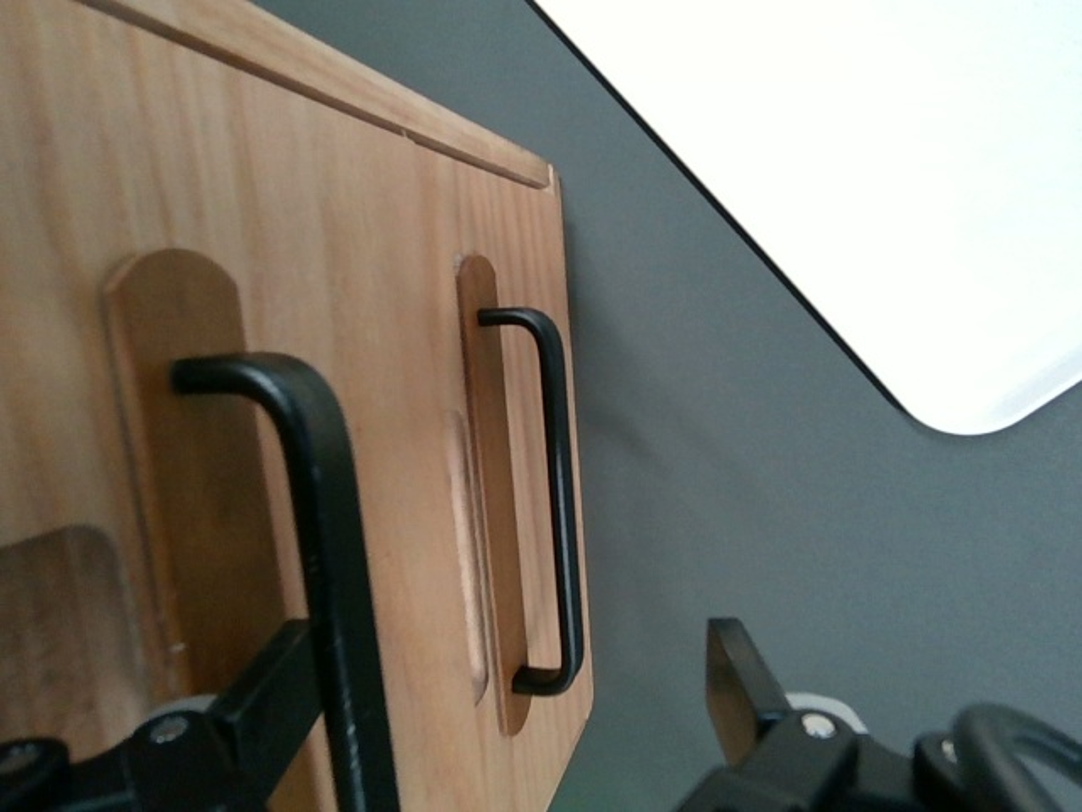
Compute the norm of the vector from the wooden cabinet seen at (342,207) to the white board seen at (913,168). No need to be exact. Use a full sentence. The estimated distance from the white board seen at (913,168) to the wooden cabinet seen at (342,207) is 27 centimetres.
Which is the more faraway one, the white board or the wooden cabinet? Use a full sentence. In terms of distance to the camera, between the white board and the wooden cabinet the larger belongs to the white board.
